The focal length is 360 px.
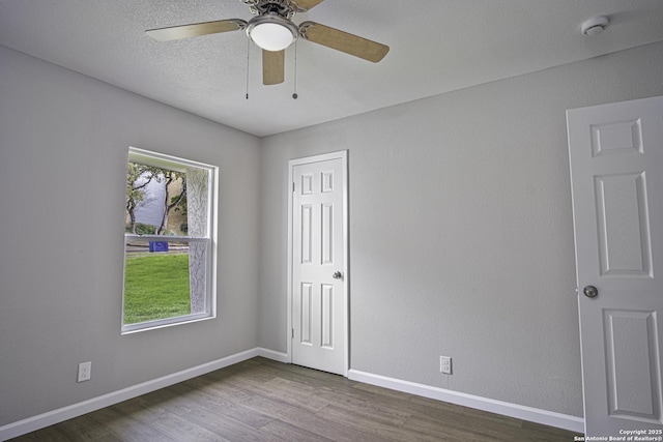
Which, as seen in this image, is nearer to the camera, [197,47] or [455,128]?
[197,47]

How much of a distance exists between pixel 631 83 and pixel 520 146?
2.48 feet

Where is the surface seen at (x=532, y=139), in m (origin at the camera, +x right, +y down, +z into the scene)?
(1.54, -0.63, 2.73)

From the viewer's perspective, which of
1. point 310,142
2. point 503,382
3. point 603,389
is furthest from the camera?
point 310,142

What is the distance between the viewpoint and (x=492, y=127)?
2895 millimetres

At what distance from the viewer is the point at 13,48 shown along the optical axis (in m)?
2.41

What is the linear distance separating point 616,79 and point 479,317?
1.97 m

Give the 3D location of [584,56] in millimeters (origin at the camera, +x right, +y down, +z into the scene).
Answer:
(1794, -1166, 2521)

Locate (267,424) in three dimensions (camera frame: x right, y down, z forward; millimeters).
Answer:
(-457, 1463, 2553)

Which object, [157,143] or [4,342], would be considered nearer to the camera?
[4,342]

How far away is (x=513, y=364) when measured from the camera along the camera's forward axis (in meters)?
2.70

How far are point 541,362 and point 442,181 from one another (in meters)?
1.57

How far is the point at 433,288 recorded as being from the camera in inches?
121

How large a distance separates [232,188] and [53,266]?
182 cm

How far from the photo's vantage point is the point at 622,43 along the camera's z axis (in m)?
2.37

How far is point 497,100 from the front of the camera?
9.46ft

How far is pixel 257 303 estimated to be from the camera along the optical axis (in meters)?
4.23

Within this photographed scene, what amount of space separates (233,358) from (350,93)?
299 cm

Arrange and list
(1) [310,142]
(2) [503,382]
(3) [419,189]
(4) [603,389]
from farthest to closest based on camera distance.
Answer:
(1) [310,142]
(3) [419,189]
(2) [503,382]
(4) [603,389]

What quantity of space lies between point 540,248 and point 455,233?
631mm

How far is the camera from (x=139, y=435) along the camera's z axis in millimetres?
2404

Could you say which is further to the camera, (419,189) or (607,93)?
(419,189)

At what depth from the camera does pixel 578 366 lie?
2.47 metres
